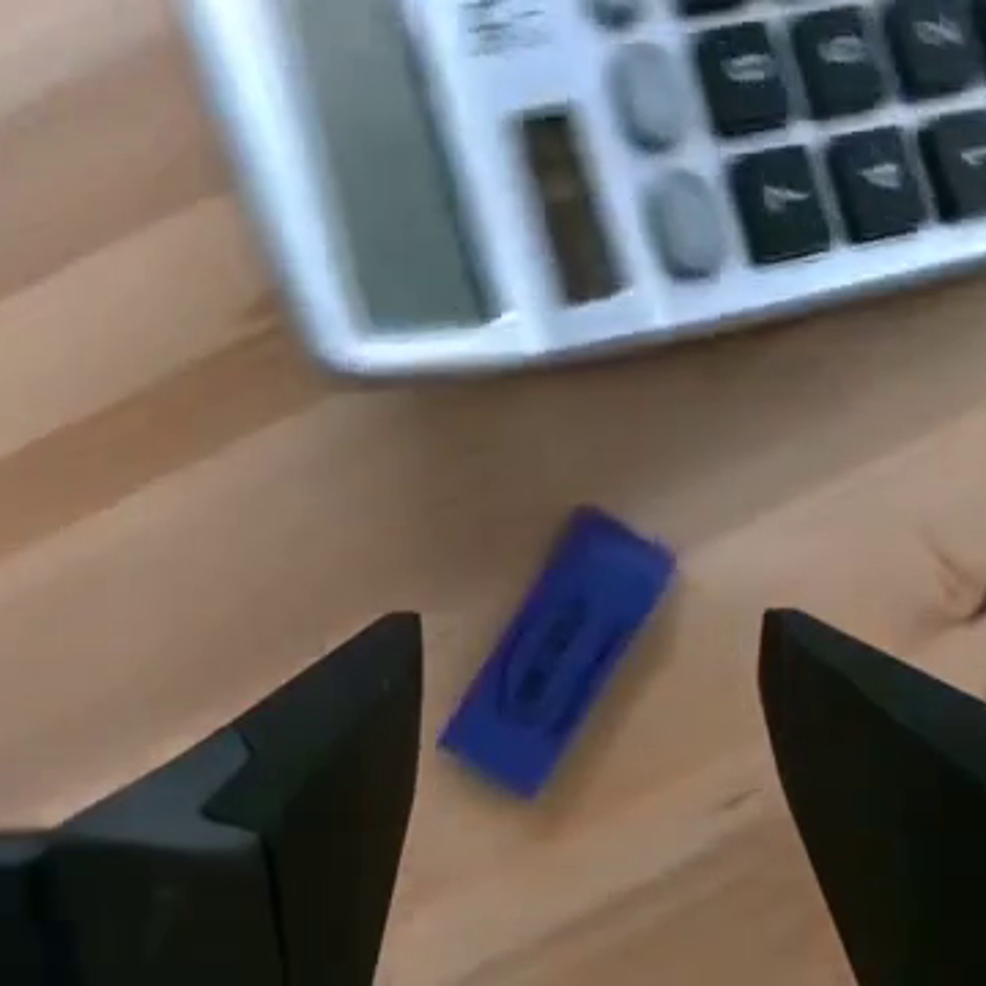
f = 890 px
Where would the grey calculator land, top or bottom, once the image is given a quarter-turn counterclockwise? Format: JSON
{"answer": "top"}

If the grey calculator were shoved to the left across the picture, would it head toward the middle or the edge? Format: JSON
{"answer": "the middle"}

